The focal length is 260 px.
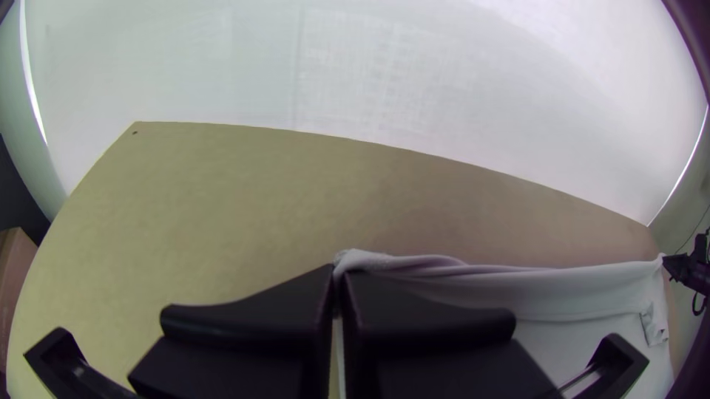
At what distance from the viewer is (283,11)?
0.182m

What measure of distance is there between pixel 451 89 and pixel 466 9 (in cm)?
9.0

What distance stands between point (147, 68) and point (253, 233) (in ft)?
0.850

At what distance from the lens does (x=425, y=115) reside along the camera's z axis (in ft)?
0.827

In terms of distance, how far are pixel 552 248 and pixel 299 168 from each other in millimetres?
256

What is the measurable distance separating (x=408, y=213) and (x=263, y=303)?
0.498 feet

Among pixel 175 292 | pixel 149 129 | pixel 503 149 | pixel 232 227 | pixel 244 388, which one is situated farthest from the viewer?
pixel 503 149

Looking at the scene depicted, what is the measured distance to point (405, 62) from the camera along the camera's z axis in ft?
0.703

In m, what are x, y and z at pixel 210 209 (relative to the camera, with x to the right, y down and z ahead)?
(-0.091, 0.005, 0.166)

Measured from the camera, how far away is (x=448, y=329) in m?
0.037

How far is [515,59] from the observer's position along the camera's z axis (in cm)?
18.9

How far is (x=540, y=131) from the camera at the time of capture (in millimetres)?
243

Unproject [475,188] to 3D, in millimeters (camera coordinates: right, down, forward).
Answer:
(133, -13, 224)

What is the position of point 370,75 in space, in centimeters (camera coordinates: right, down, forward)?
(3.2, -12.5, 22.8)

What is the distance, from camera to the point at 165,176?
18.1cm

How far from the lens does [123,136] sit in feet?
0.701

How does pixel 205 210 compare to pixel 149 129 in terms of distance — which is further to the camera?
pixel 149 129

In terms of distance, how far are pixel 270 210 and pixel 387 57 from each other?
0.580 feet

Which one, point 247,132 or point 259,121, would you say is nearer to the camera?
point 247,132

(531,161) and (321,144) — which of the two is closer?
(321,144)

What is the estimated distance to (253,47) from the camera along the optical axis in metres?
0.209

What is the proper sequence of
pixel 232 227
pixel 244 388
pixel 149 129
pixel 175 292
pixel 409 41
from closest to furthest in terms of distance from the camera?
1. pixel 244 388
2. pixel 175 292
3. pixel 232 227
4. pixel 409 41
5. pixel 149 129

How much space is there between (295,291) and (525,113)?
0.315 metres
